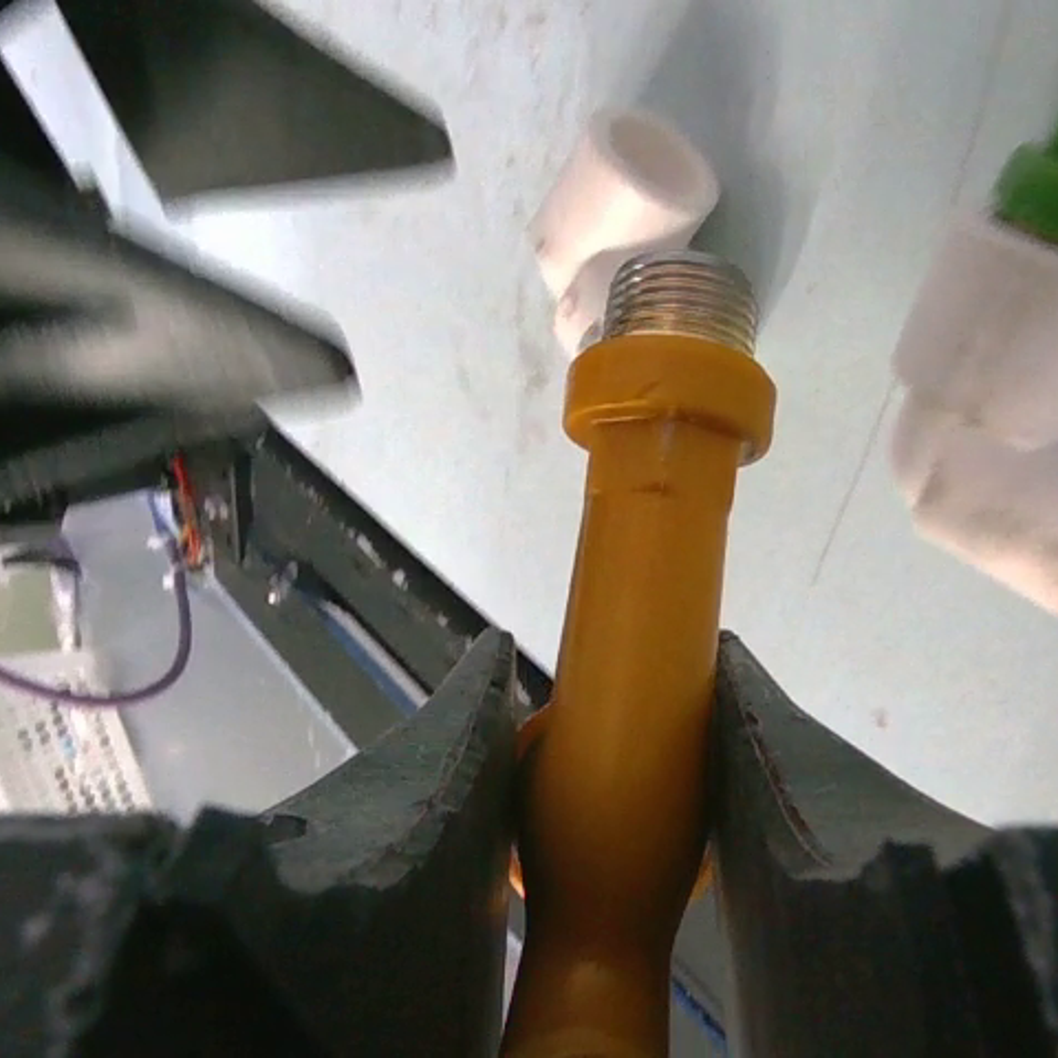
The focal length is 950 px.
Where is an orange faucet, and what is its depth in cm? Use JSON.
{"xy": [671, 386], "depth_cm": 11.0}
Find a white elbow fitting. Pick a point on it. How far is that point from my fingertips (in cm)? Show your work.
Where the fingertips would meet: at (613, 644), depth ~ 14.9 cm
White elbow fitting: at (627, 208), depth ~ 20.2 cm
Forward = object depth - fingertip depth = 20.2 - 14.9 = 5.3 cm
Right of the fingertips ~ 0.3 cm
Down from the fingertips ~ -8.7 cm
Straight-line distance = sqrt(forward**2 + right**2 + down**2) = sqrt(5.3**2 + 0.3**2 + (-8.7)**2) = 10.2 cm
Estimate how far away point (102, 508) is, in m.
0.701
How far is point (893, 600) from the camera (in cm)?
21.6
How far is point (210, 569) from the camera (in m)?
0.548
